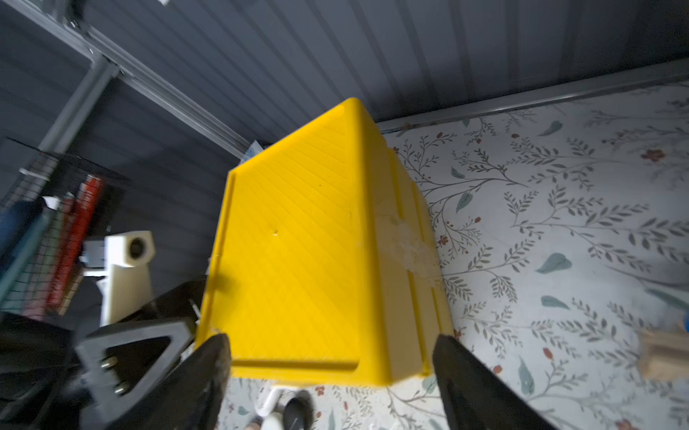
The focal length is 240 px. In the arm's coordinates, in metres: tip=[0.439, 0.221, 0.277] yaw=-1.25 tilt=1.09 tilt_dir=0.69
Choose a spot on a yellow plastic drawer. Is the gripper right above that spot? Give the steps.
Yellow plastic drawer: at (319, 302)
Going straight down, the gripper lands at: (390, 350)
Error right in the picture ~ -0.043 m
Error up in the picture ~ 0.027 m
Picture right, in the arm's axes = (cos(yaw), sin(yaw)) = (cos(-1.25), sin(-1.25)) = (0.315, -0.949)
Picture up, in the arm's axes = (-sin(yaw), cos(yaw)) = (0.949, 0.315)
Move = error right * picture right + error up * picture up = -0.043 * (0.315, -0.949) + 0.027 * (0.949, 0.315) = (0.012, 0.049) m
New position = tip + move = (0.439, 0.221) + (0.012, 0.049) = (0.451, 0.270) m
Length of the move = sqrt(0.012**2 + 0.049**2) = 0.050 m
Lined up (within 0.02 m)? 0.050 >= 0.02, so no
